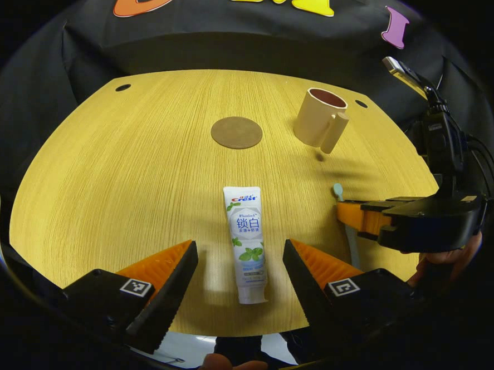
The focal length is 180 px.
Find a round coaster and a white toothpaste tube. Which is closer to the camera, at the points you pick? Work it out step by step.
Round coaster: pixel (236, 131), depth: about 30.5 cm
White toothpaste tube: pixel (243, 206), depth: about 18.9 cm
Comparison: 18.9 < 30.5
Closer: white toothpaste tube
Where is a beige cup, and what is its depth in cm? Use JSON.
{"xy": [323, 120], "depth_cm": 25.4}
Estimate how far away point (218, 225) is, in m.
0.202
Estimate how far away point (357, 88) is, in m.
0.558
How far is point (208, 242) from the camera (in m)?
0.187
